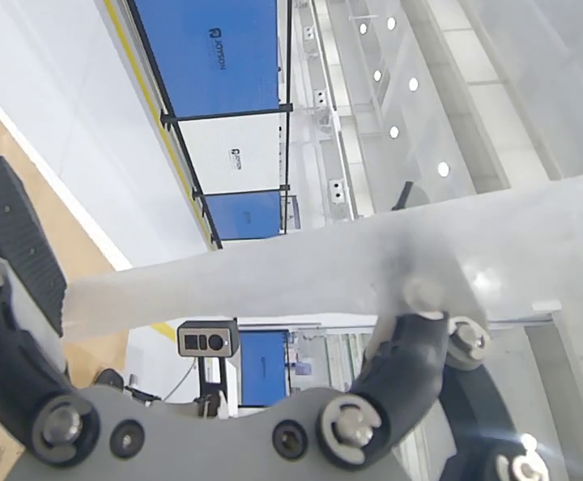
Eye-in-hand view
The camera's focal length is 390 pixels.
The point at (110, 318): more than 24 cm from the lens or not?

no

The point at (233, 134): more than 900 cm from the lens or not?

no

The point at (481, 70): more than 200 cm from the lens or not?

yes

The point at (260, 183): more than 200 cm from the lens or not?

yes

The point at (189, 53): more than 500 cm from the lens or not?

no

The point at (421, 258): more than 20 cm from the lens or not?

no

